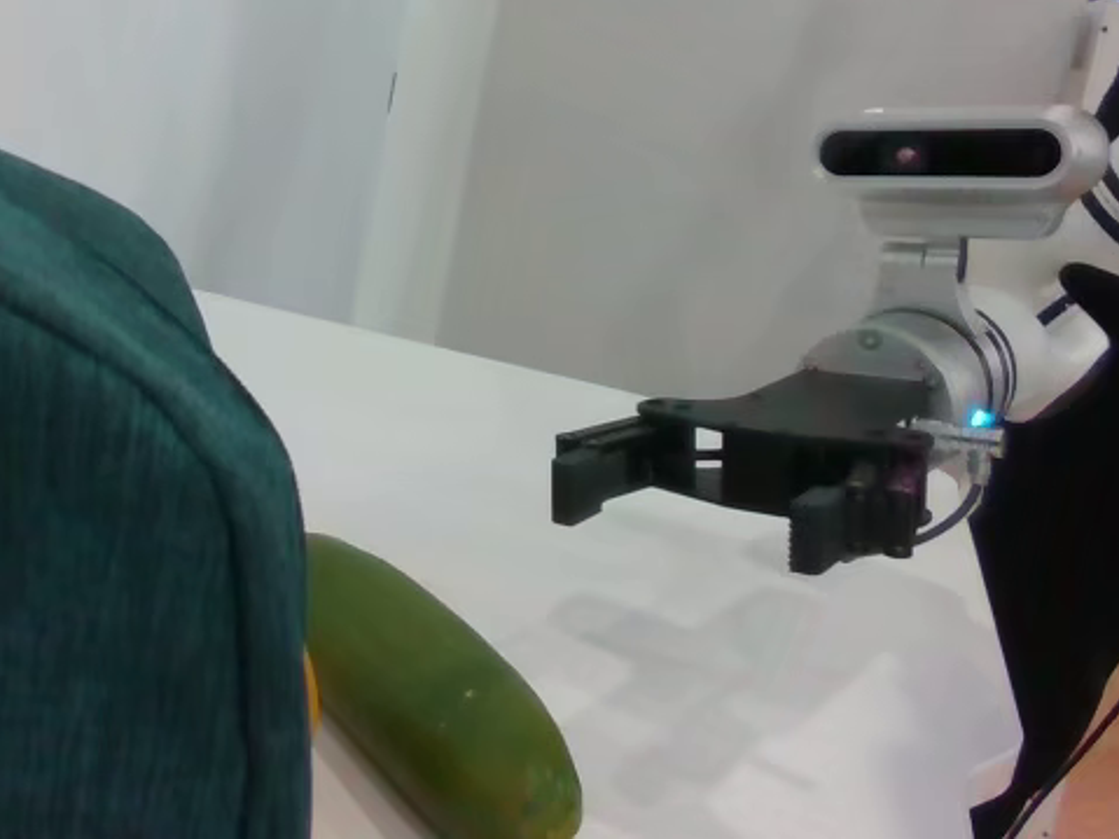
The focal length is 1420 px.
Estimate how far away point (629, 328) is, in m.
1.66
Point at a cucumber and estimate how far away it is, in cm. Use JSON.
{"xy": [433, 702], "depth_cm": 40.4}
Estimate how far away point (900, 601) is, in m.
0.65
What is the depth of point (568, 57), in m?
1.63
